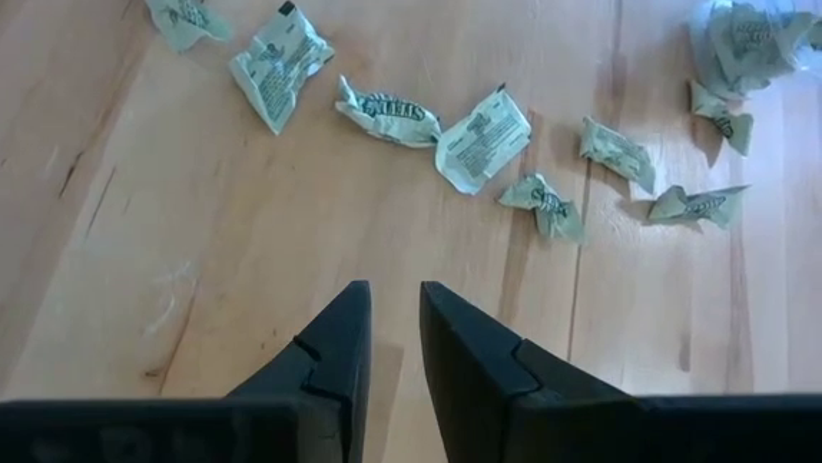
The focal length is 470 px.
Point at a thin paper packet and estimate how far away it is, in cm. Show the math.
Position in the image: (288, 52)
Edges: (252, 39), (302, 85)
Size in the image = sqrt((302 - 252)**2 + (85 - 39)**2) = 68 px
Real size ~ 2.8 cm
Depth = focal length * real size / size in the image = 470 * 2.8 / 68 = 19.4 cm
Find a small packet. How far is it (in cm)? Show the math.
Position in the image: (397, 121)
Edges: (378, 136), (393, 96)
Size in the image = sqrt((393 - 378)**2 + (136 - 96)**2) = 43 px
Real size ~ 1.9 cm
Depth = focal length * real size / size in the image = 470 * 1.9 / 43 = 20.8 cm
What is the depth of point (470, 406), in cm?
7.7
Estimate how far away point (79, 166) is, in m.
0.165
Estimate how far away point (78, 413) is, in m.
0.034
